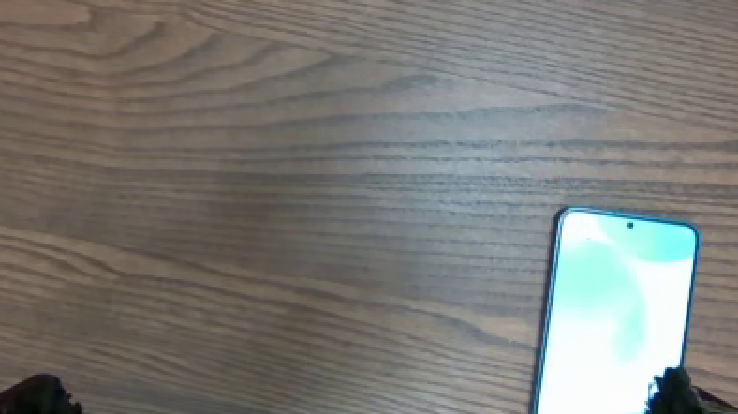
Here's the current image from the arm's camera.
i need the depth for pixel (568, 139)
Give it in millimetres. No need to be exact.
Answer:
327
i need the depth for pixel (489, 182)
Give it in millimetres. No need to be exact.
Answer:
326
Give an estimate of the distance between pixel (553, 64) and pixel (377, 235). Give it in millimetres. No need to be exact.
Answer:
132
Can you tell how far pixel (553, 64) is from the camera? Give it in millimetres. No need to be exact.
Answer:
326
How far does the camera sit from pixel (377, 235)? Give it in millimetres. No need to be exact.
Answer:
325
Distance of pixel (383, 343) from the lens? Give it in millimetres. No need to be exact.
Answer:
326
